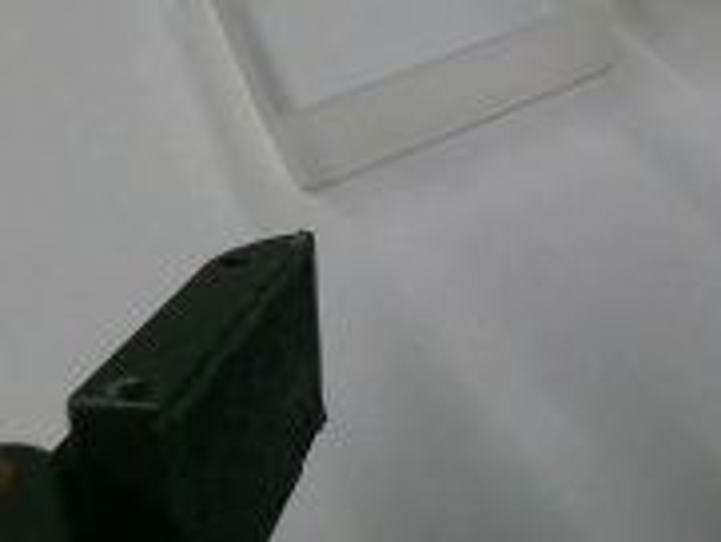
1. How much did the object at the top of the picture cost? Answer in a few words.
Can't tell from the photo.
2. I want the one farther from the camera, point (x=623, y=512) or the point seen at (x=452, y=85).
The point seen at (x=452, y=85)
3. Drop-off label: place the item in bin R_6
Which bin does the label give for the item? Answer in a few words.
Bin R_6
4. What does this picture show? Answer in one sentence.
A dark gripper finger points towards a pale, translucent, straight-edged object on a white surface.
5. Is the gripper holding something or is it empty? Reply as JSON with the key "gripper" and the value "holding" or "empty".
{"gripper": "empty"}
